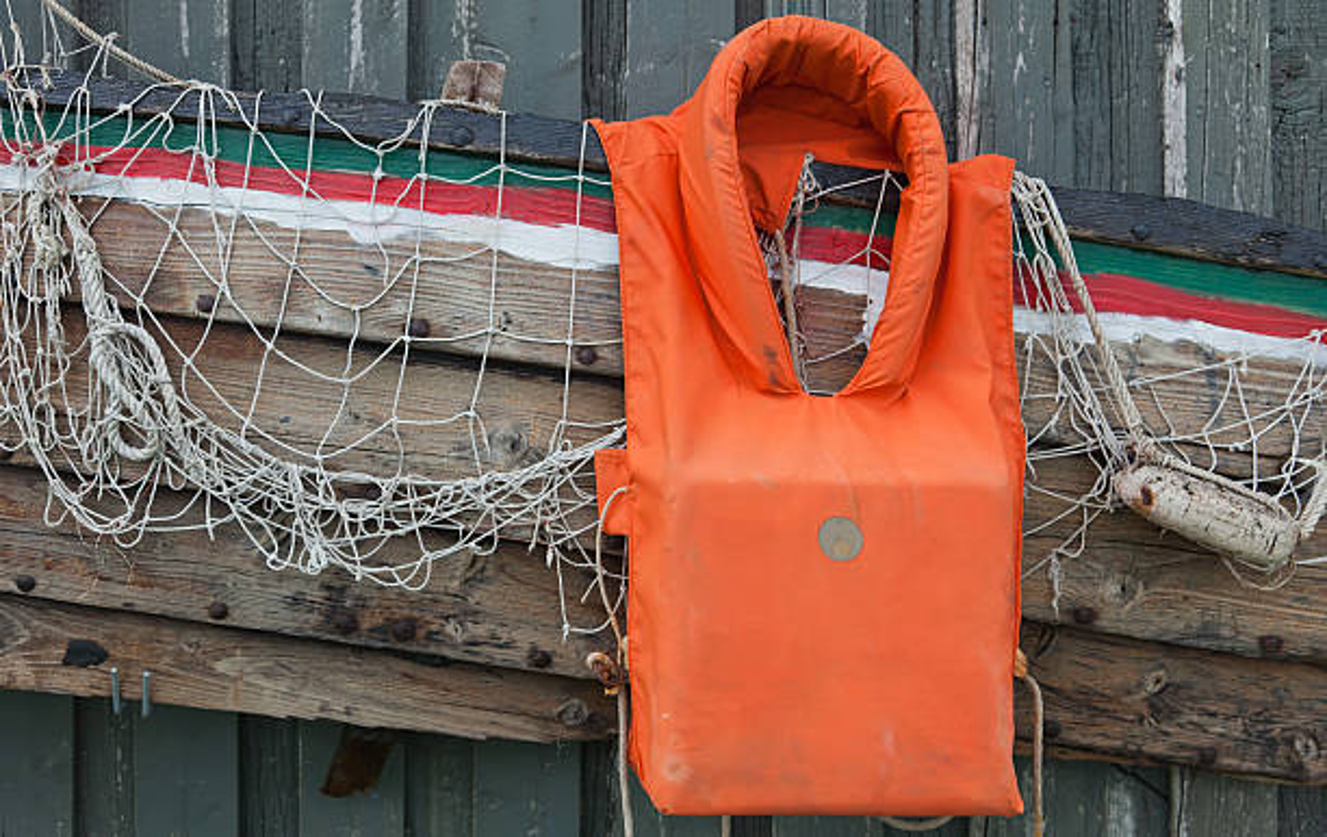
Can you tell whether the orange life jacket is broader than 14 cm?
Yep.
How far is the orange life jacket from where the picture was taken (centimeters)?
98.1 cm.
